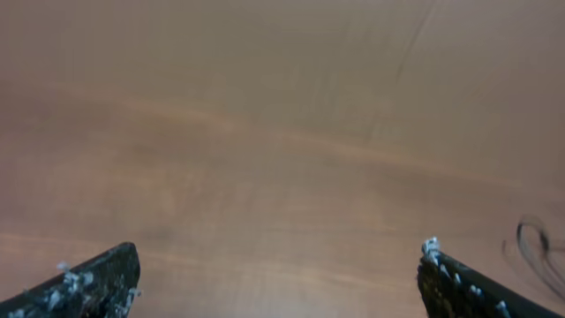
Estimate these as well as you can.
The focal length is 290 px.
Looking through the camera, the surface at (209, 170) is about 0.44 meters away.
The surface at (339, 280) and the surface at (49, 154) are 0.41 meters apart.
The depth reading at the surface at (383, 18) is 0.56 meters.
